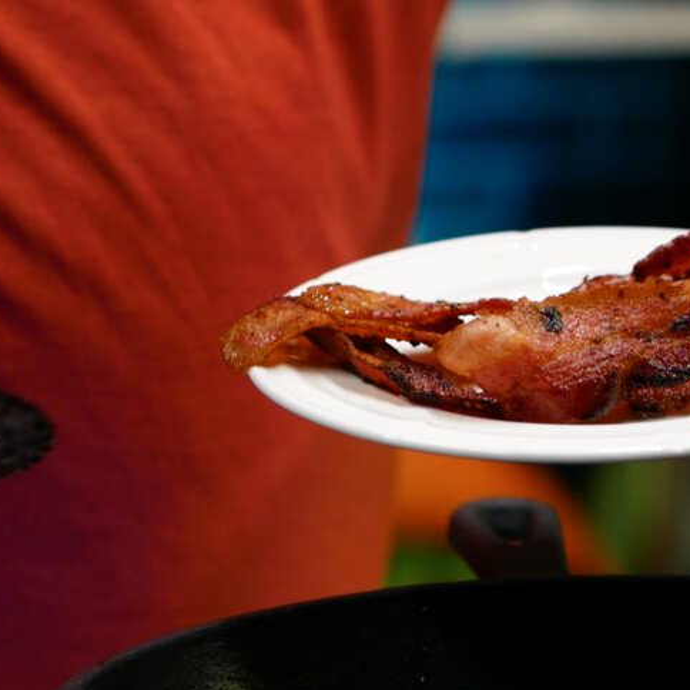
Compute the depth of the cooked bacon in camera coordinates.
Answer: 0.559 m
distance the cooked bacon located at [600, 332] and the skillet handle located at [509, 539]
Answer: 0.088 m
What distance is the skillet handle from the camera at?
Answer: 0.617 m
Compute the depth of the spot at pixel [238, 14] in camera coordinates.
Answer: 0.707 m
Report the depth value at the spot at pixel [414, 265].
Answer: 0.619 m
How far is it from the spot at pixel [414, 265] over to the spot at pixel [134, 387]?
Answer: 0.132 m
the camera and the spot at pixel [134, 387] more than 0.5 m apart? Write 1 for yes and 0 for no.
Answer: 1
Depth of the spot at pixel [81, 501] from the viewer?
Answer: 0.694 m
